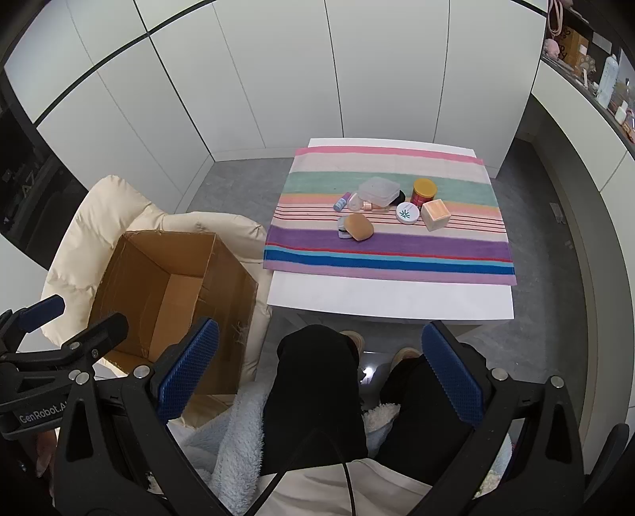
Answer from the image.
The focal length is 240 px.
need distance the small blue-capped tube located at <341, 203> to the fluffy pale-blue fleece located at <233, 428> about 50.6 cm
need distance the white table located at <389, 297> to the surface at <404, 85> about 89.6 cm
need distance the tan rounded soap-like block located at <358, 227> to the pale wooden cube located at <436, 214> about 17.4 cm
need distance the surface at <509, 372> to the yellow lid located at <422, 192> about 83.6 cm
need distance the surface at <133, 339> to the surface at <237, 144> about 121.8 cm
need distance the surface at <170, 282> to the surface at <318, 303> about 42.8 cm
